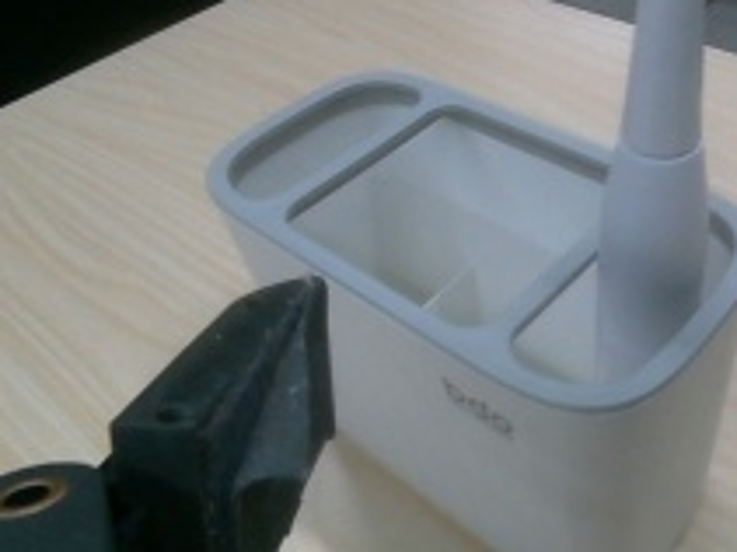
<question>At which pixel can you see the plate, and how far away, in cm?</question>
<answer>plate not visible</answer>
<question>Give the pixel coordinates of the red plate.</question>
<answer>red plate not found</answer>
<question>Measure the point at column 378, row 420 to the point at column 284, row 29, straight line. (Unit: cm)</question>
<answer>36.9cm</answer>
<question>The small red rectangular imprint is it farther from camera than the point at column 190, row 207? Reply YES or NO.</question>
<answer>no small red rectangular imprint visible</answer>
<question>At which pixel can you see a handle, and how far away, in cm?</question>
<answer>column 658, row 117, 13.1cm</answer>
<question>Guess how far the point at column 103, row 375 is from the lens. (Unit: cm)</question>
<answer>34.0cm</answer>
